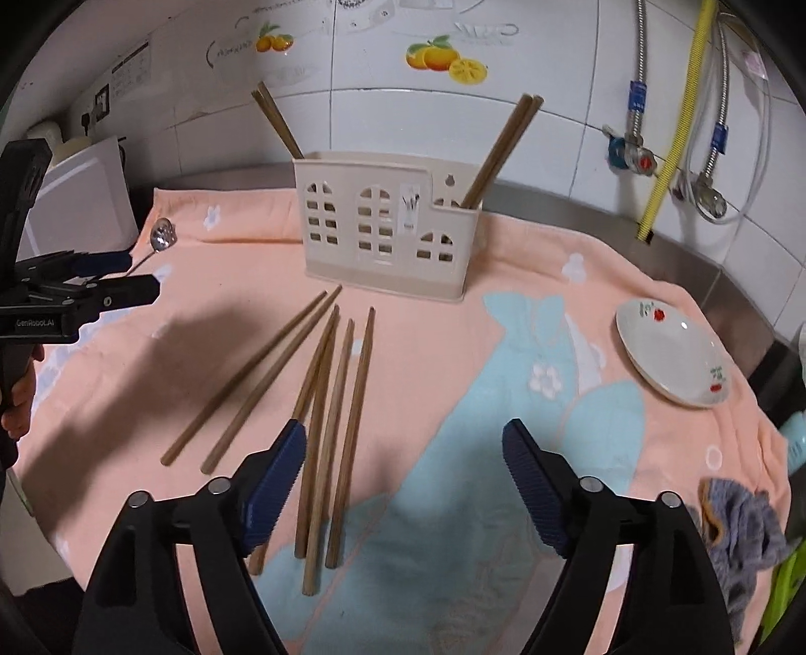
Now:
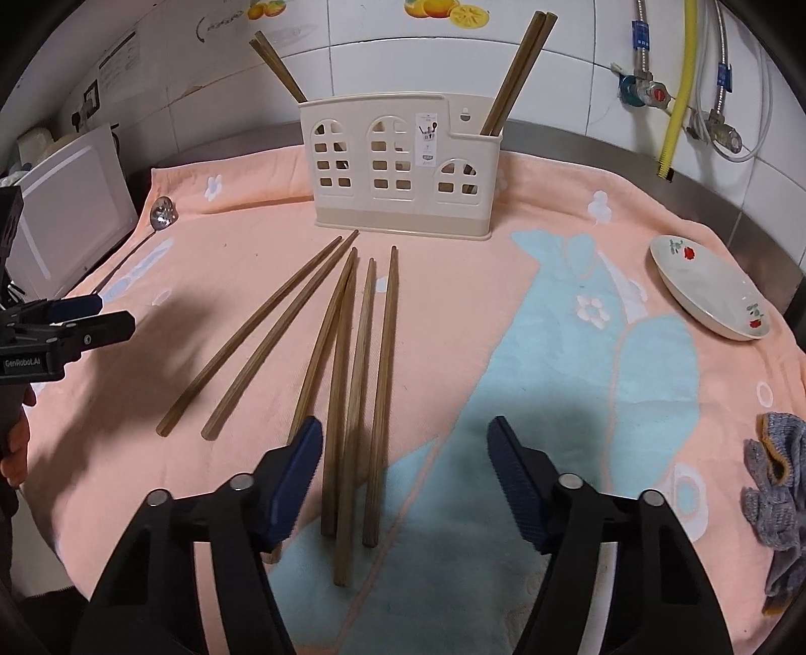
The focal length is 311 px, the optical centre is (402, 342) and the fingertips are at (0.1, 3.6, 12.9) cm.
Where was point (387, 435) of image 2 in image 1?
[349, 484]
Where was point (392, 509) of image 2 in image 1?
[348, 543]
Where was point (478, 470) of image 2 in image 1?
[421, 520]
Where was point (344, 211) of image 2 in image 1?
[331, 265]
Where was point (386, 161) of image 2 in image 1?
[370, 226]
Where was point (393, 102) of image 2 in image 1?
[381, 171]
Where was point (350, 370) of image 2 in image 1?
[324, 428]
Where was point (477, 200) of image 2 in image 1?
[452, 267]
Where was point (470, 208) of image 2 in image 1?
[444, 274]
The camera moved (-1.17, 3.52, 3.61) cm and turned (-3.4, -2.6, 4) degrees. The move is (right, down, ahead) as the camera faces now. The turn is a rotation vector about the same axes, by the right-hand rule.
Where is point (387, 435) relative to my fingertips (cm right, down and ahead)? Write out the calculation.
Match in image 1: (349, 484)
Lens distortion: too large to triangulate
Estimated depth ≈ 15.6 cm
Right of the camera = (x − centre x) × depth ÷ focal length = (387 − 402) × 15.6 ÷ 311 = -0.8 cm
Down from the camera = (y − centre y) × depth ÷ focal length = (435 − 342) × 15.6 ÷ 311 = 4.7 cm
From the fingertips = (right, down, depth) − fingertips = (-0.8, 4.7, 15.6) − (0.1, 3.6, 12.9) = (-0.9, 1.1, 2.7) cm
If I closed now, would that point be between the fingertips? no
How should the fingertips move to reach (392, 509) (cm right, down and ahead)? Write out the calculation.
Match in image 1: (348, 543)
Lens distortion: too large to triangulate
Estimated depth ≈ 12.9 cm
Right of the camera ≈ -0.5 cm
Down from the camera ≈ 7.7 cm
From the fingertips = (right, down, depth) − fingertips = (-0.5, 7.7, 12.9) − (0.1, 3.6, 12.9) = (-0.6, 4.1, 0.0) cm
If I closed now, would that point be between the fingertips? no
